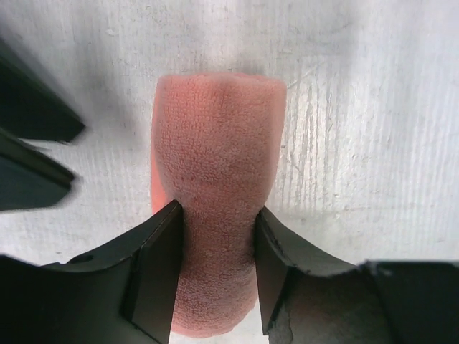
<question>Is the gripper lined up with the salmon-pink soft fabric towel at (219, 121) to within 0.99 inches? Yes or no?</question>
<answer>no</answer>
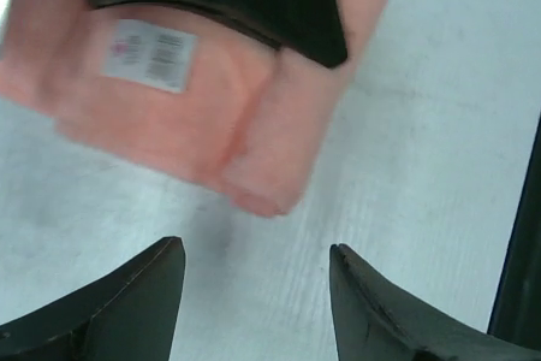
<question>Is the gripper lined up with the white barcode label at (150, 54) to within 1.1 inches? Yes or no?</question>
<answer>no</answer>
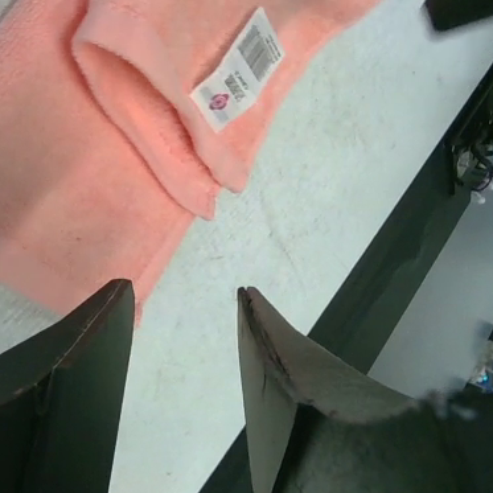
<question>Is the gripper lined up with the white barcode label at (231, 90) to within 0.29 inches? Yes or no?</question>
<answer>no</answer>
